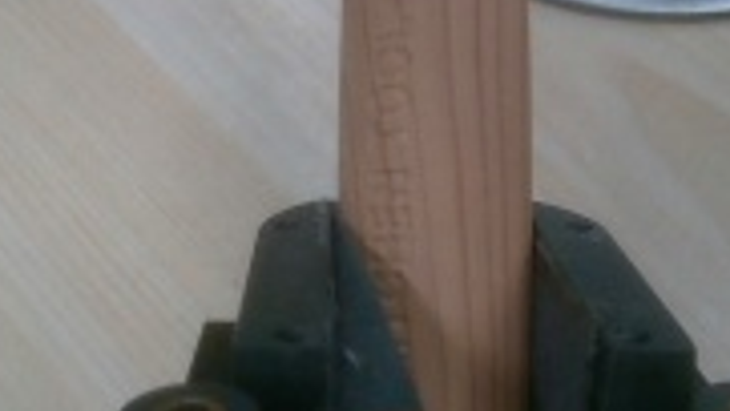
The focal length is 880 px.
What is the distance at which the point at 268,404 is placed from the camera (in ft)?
0.24

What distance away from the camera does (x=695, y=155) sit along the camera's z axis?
16.3 centimetres

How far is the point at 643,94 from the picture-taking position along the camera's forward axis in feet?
0.55

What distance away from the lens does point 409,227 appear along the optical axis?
0.296 feet

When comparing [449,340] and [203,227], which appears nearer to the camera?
[449,340]

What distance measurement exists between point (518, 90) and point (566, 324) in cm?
2.5

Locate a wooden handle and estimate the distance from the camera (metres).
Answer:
(437, 134), 0.090 metres

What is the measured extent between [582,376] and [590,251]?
0.056ft

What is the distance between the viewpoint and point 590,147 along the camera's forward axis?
165 millimetres

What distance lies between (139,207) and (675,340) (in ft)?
0.38

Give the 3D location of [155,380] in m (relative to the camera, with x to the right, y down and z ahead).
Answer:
(-0.037, 0.031, 0.155)

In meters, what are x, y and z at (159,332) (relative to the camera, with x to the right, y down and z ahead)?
(-0.037, 0.023, 0.158)

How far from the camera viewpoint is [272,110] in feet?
0.56

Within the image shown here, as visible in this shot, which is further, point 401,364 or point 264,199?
point 264,199

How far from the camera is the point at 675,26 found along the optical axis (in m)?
0.17

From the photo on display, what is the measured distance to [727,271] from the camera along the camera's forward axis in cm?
15.6
